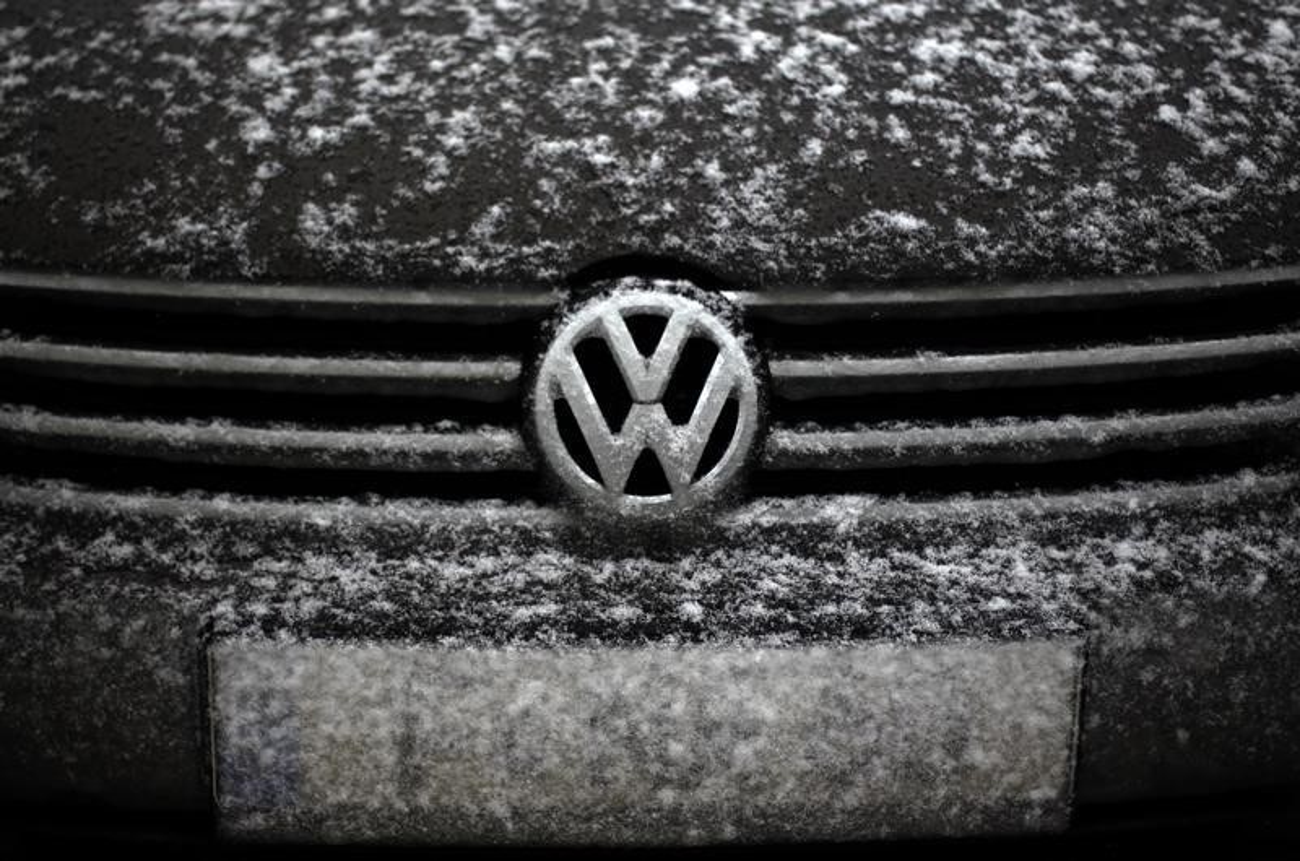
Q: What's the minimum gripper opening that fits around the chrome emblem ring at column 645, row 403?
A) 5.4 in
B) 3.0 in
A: A
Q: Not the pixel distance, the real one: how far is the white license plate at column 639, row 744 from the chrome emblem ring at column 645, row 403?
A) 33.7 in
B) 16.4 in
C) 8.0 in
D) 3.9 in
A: C
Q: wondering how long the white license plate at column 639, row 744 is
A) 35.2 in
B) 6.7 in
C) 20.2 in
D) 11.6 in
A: C
